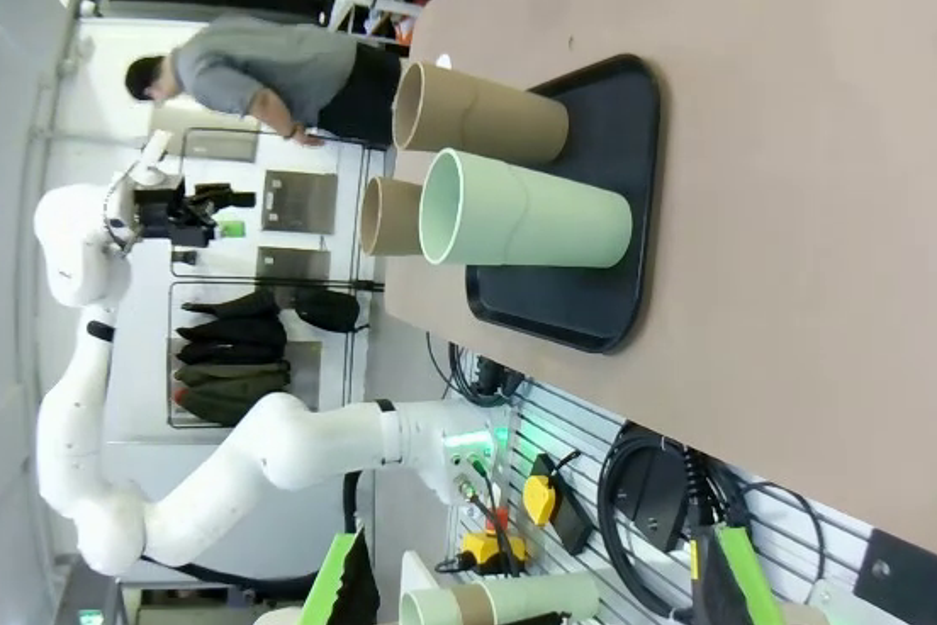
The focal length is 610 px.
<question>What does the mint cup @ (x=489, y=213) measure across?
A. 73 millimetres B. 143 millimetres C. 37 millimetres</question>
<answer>A</answer>
